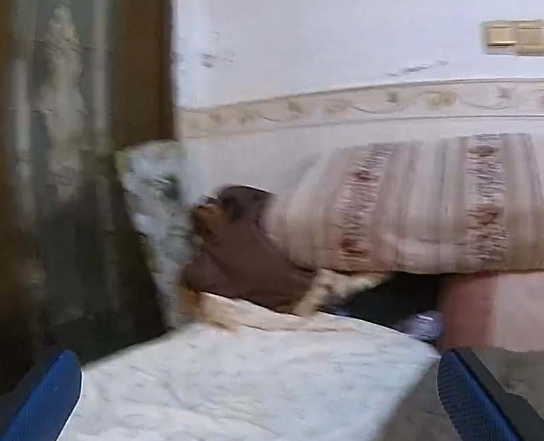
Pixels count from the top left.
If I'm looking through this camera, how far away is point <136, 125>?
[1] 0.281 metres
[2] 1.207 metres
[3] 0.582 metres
[2] 1.207 metres
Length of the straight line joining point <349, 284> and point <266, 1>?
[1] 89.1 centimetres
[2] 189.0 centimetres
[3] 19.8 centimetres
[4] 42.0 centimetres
[1] 89.1 centimetres
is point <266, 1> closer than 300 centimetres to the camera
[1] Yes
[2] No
[1] Yes
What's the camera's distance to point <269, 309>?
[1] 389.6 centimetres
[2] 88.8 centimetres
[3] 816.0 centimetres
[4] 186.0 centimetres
[2] 88.8 centimetres
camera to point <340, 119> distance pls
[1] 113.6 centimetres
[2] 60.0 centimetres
[1] 113.6 centimetres
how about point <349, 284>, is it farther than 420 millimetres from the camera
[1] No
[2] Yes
[2] Yes
